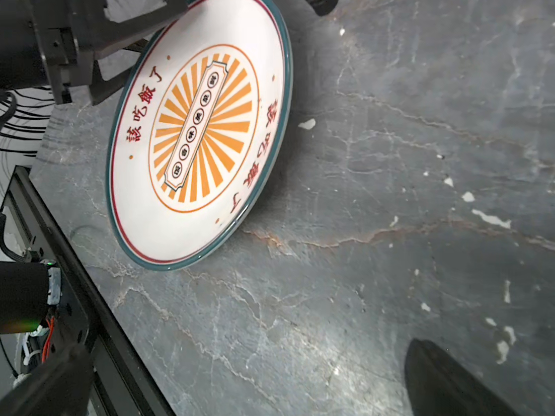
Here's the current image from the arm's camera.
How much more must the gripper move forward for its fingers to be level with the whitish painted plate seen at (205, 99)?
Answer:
19.1 cm.
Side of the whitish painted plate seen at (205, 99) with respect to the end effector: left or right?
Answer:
Left.
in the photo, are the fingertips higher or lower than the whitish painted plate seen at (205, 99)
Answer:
Lower.
